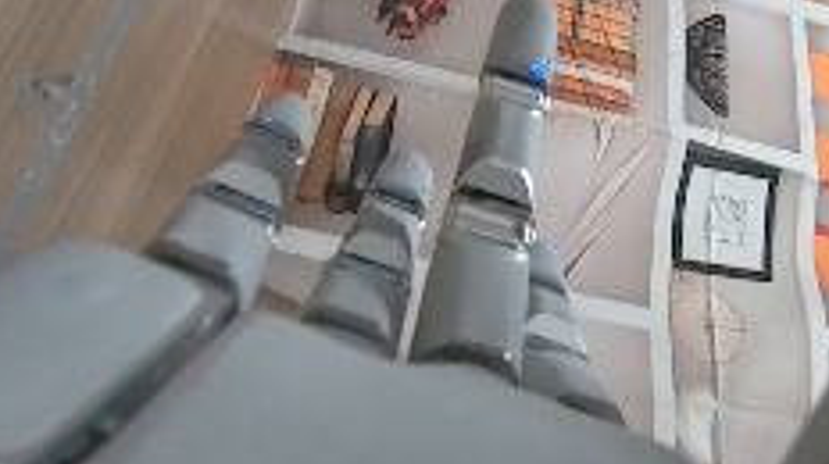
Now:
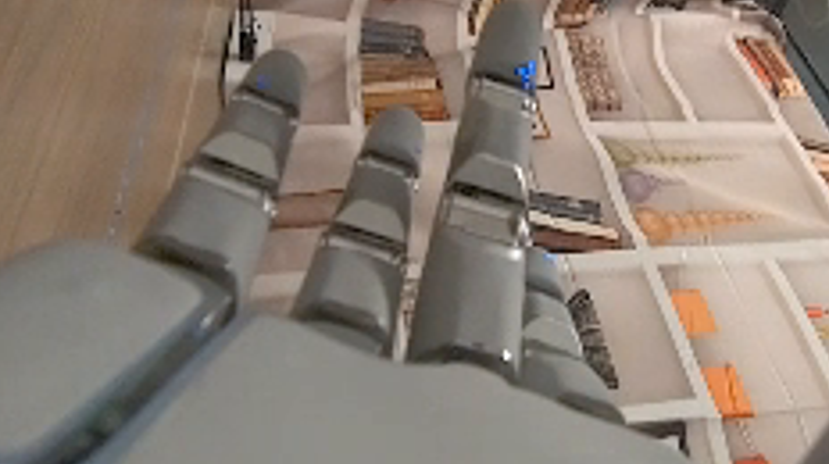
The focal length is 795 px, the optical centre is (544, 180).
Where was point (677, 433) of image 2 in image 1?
[768, 180]
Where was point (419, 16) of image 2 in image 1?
out of view
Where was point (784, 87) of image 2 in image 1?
out of view
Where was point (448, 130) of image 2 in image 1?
out of view
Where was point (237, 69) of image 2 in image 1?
out of view
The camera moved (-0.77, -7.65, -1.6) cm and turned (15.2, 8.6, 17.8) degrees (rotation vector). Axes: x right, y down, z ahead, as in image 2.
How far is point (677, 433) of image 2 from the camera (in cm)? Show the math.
Same point in image 1: (768, 180)
Lens distortion: small, but non-square pixels can throw off triangulation
Estimated depth ≈ 75.5 cm
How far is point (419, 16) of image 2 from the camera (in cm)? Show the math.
Same point in image 1: out of view, so can't triangulate
Estimated depth ≈ 114.0 cm
